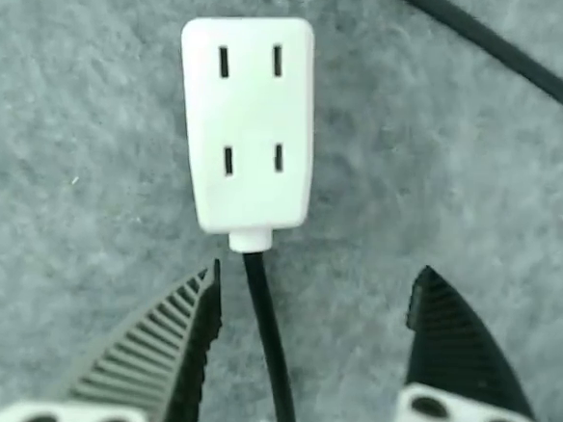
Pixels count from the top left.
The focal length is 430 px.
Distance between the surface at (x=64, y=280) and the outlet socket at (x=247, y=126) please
6.9 cm.
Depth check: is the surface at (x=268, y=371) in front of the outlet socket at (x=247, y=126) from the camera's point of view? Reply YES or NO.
NO.
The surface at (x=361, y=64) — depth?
12.5 cm.
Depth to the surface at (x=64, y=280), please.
12.3 cm.
